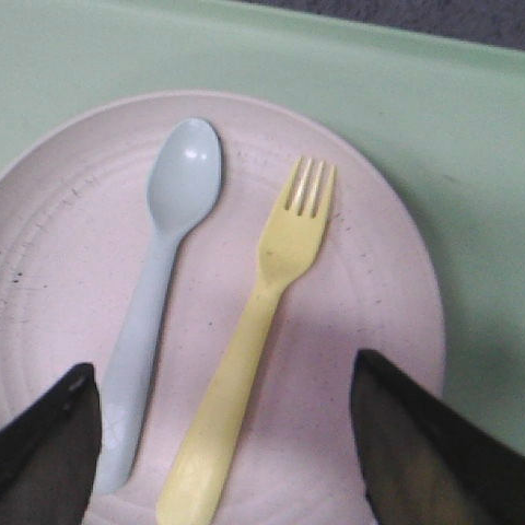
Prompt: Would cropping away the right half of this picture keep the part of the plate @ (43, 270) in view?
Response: Yes.

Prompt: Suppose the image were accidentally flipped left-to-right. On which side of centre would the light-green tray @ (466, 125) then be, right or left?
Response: Left.

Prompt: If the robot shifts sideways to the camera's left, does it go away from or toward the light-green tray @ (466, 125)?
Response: Away from.

